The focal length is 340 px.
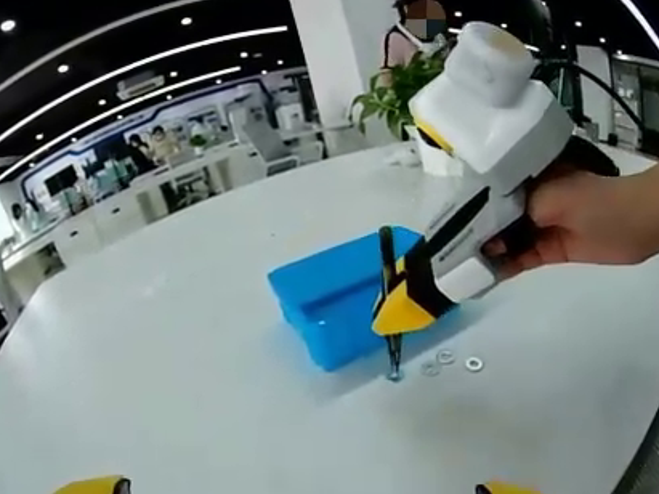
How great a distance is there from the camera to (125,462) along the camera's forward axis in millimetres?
211

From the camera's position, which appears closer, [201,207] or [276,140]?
[201,207]

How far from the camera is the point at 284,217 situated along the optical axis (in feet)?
2.302

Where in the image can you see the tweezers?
(395, 353)

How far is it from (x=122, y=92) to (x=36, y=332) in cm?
456.8

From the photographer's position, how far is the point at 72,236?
1.949 m

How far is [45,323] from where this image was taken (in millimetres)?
526

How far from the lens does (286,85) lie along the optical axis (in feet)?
14.572

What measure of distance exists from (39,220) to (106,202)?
2.287m

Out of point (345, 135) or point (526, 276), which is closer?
point (526, 276)

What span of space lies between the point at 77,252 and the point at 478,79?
263.1 cm

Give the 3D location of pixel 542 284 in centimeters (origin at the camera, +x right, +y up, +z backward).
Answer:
(24.8, -3.0, -33.7)

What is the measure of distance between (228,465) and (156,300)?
349 mm

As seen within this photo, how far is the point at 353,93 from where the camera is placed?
282.4 cm

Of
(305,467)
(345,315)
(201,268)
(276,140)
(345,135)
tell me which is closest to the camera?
(305,467)

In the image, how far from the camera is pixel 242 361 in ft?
1.033

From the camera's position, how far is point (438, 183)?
73.1 cm

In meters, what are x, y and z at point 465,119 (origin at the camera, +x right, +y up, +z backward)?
(0.066, 0.065, -0.149)
